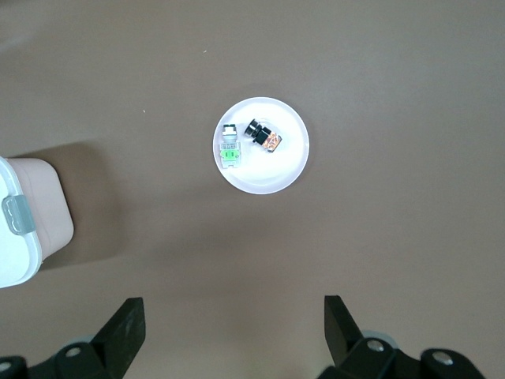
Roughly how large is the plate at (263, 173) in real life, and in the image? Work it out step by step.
True span ≈ 18.4 cm
Edge pixels: (261, 97), (261, 193)
Span in pixels = 193 − 97 = 96 px
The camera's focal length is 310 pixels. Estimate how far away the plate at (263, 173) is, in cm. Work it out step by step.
Depth = focal length × true span ÷ span in pixels = 310 × 18.4 ÷ 96 = 59.4 cm
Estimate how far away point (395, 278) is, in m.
0.625
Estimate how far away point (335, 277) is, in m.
0.634
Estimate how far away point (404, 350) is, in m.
0.651
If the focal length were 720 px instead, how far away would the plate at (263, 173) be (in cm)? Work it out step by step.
Depth = focal length × true span ÷ span in pixels = 720 × 18.4 ÷ 96 = 138.0 cm
